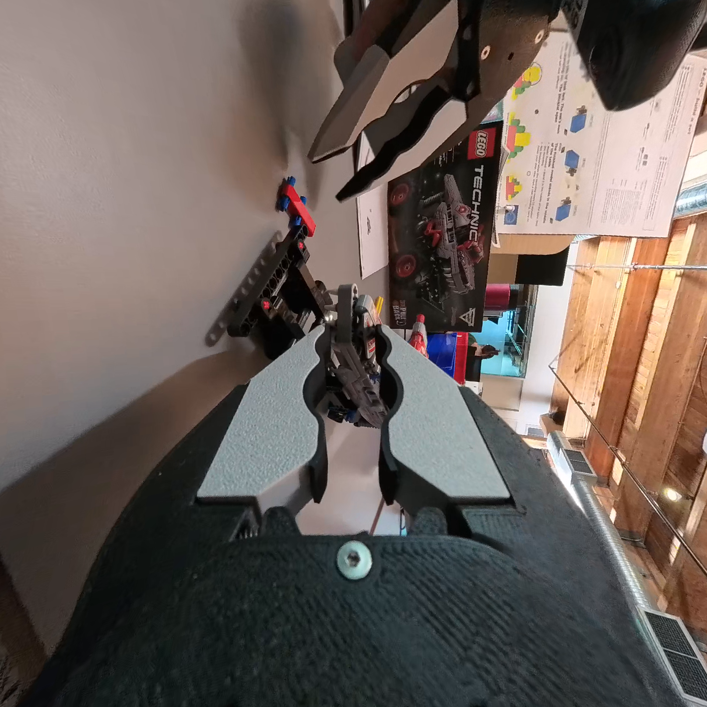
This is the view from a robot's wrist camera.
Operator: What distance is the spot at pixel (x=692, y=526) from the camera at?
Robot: about 294.2 centimeters
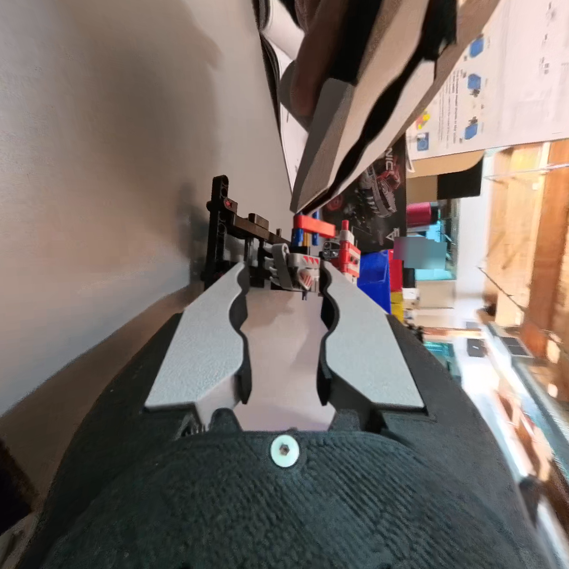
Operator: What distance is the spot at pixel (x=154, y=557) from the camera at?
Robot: about 3.7 centimeters
